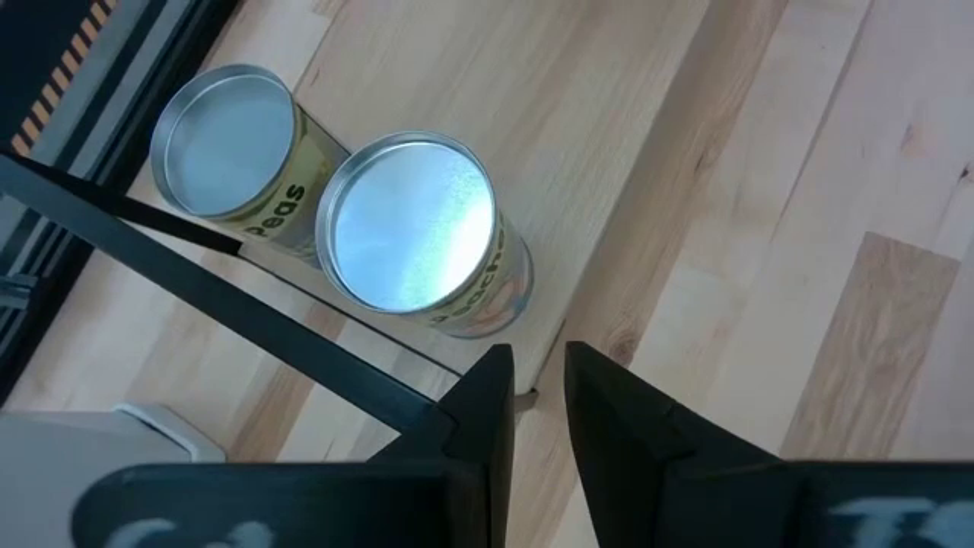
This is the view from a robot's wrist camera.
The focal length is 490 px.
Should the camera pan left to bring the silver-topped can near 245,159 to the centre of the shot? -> yes
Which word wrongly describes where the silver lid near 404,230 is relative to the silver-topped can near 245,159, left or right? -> left
